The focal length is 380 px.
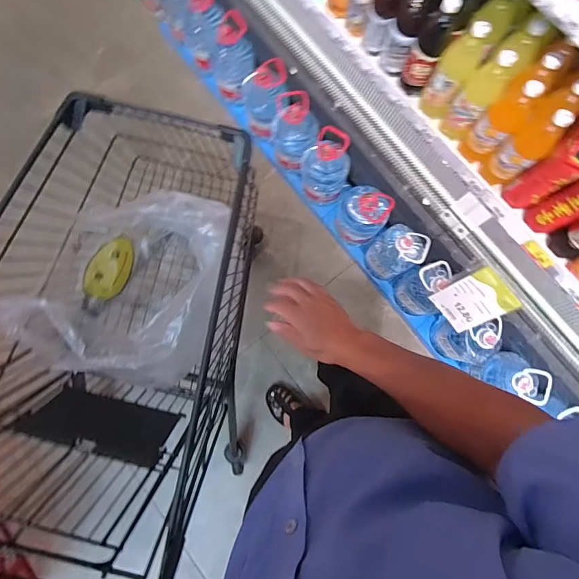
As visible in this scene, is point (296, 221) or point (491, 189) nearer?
point (491, 189)

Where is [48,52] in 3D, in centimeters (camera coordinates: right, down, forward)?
(-91.3, -90.5, 142.2)

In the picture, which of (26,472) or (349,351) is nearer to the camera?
(349,351)

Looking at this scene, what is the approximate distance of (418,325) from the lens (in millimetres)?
1315

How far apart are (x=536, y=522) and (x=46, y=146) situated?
2.702 ft

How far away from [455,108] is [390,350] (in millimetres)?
753

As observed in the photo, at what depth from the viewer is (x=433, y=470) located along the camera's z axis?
13.68 inches

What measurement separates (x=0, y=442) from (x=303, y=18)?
5.452 ft

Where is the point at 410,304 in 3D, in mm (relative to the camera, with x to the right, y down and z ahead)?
(396, 43, 1243)

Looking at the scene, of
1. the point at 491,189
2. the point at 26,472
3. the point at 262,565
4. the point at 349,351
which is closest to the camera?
the point at 262,565

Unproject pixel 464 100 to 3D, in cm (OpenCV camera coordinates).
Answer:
(43.7, -47.3, 90.1)

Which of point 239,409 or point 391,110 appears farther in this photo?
point 239,409

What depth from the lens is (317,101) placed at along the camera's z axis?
1.148 m

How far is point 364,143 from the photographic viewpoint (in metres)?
1.175

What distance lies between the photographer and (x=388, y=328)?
1369 mm

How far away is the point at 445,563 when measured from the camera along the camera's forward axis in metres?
0.234

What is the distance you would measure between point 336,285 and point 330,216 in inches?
9.89

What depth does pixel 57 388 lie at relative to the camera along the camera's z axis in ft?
2.818

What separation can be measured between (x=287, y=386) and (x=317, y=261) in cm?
44.3

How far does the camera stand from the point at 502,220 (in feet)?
3.366

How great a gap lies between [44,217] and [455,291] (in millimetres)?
985

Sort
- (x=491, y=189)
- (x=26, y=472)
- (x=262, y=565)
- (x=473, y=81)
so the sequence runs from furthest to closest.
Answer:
(x=26, y=472), (x=491, y=189), (x=473, y=81), (x=262, y=565)

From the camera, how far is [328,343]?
0.534 metres
